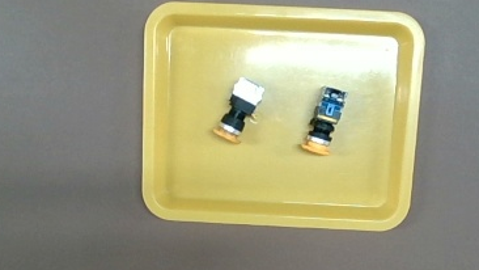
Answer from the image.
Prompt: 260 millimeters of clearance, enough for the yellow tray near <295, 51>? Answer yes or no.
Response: No

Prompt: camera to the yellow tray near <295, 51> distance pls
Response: About 24.8 inches

